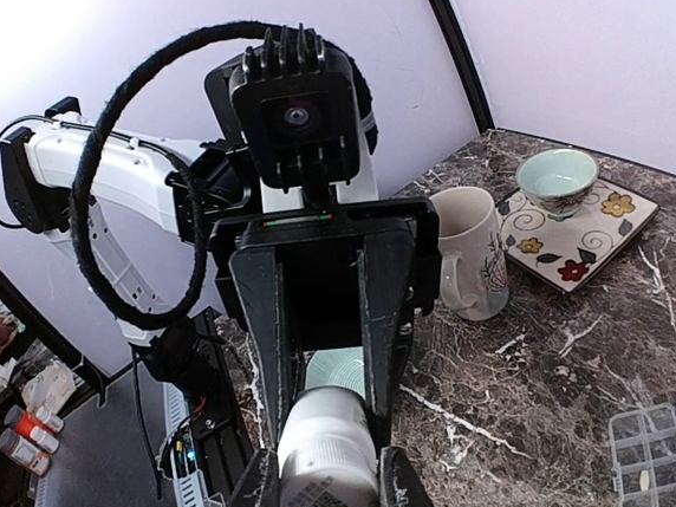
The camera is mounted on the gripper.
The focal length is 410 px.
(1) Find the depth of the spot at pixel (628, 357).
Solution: 12.9 in
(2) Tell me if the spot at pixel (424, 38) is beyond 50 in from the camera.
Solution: nope
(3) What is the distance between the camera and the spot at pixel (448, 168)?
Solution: 30.3 in
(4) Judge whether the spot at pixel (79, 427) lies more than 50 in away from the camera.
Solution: nope
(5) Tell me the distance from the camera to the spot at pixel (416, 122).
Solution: 31.9 in
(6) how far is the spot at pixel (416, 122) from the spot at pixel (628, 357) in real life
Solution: 24.6 in
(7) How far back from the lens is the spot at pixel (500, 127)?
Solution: 33.2 in
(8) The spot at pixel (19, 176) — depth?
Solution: 12.3 in
